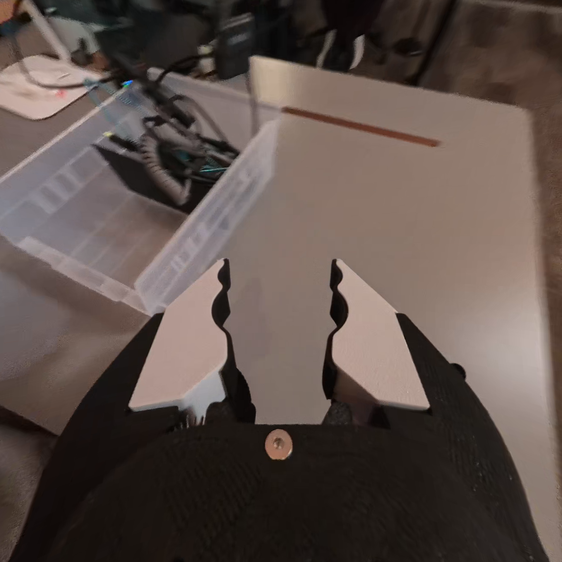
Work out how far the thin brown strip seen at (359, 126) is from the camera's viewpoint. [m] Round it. 0.44 metres.
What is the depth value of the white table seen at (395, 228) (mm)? 345 millimetres.
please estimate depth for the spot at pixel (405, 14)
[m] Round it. 2.23 metres.
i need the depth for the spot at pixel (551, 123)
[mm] 1561 millimetres.
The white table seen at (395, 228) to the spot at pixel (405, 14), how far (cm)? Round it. 324 centimetres.
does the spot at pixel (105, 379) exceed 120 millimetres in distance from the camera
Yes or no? No.
